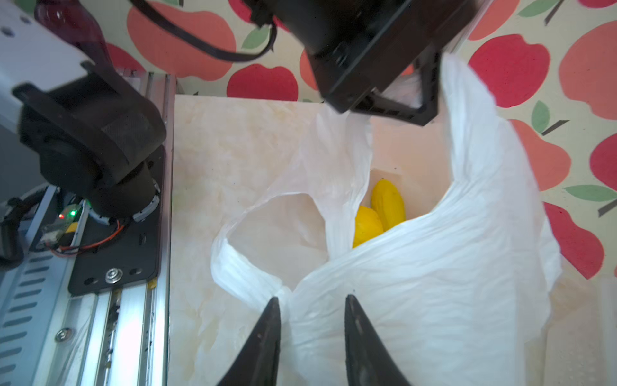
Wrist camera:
* **the yellow fruit seen at (386, 200) distance (gripper tips):** 287 mm
* **the bag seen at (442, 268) distance (gripper tips):** 76 mm
